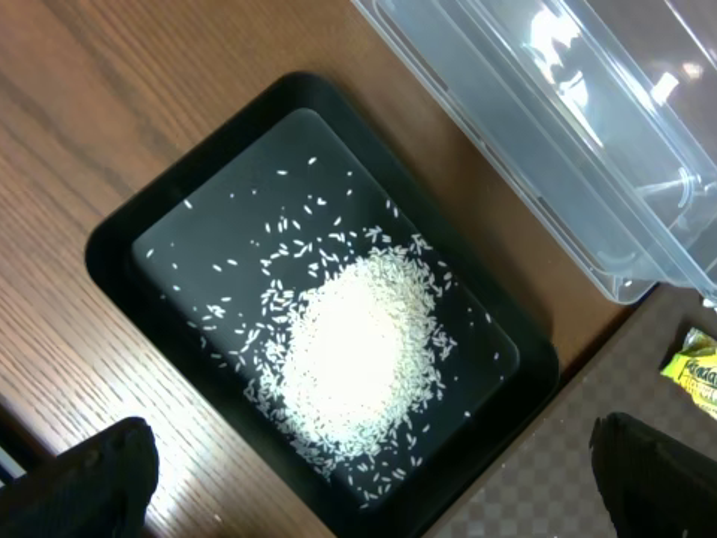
(1) Would you say pixel (629,227) sits under 67 cm away from the camera?
Solution: yes
(2) If I'm looking through this camera, how far away is pixel (91,363)? Report lengths in centimeters.
Solution: ~32.2 cm
(3) Say whether pixel (716,296) is located less than 11 cm from the camera that shot this.
Solution: no
